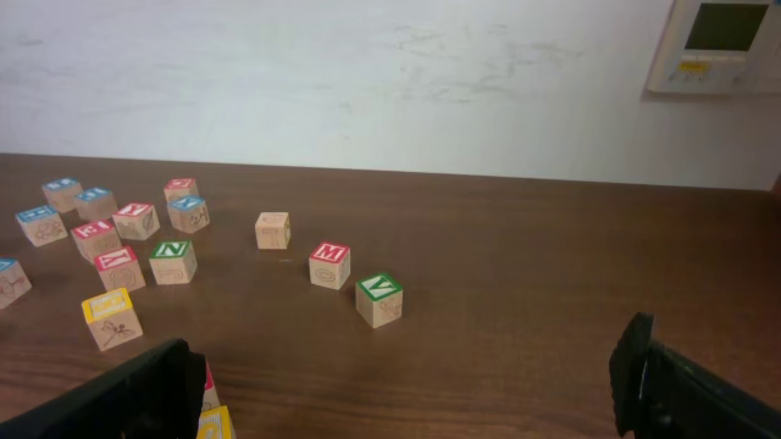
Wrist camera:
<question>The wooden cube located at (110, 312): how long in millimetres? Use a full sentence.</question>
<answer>The estimated length of the wooden cube located at (110, 312) is 42 millimetres.</answer>
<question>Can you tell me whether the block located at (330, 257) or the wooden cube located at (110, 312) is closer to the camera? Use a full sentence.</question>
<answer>Of the block located at (330, 257) and the wooden cube located at (110, 312), the shallower in depth is the wooden cube.</answer>
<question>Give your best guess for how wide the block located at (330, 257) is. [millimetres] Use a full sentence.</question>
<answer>Edge to edge, the block located at (330, 257) spans 37 millimetres.</answer>
